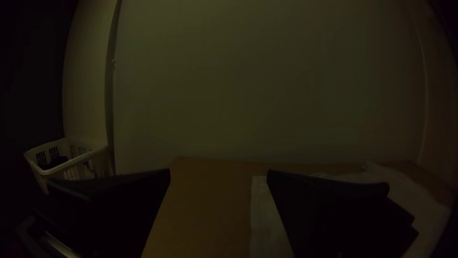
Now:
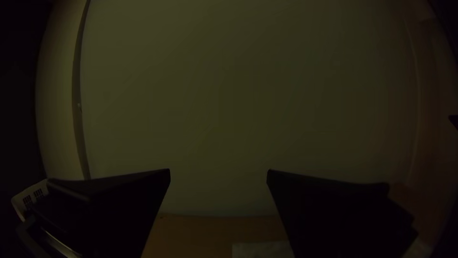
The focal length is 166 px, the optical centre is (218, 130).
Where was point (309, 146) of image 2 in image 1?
[322, 97]
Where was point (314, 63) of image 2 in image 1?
[323, 29]
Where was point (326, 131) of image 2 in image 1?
[336, 85]
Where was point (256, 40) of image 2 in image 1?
[275, 8]
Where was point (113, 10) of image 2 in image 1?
out of view
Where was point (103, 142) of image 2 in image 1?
[133, 88]
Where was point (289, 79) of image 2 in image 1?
[302, 38]
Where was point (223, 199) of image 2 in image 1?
[243, 141]
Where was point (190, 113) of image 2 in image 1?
[219, 59]
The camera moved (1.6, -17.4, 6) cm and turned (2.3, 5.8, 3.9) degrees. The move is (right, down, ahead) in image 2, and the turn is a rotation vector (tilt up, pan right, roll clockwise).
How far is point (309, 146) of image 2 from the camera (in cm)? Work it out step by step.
Same point in image 1: (322, 97)
Lens distortion: too large to triangulate
Estimated depth ≈ 47.8 cm
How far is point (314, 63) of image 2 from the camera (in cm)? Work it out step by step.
Same point in image 1: (323, 29)
Lens distortion: too large to triangulate
Estimated depth ≈ 43.1 cm
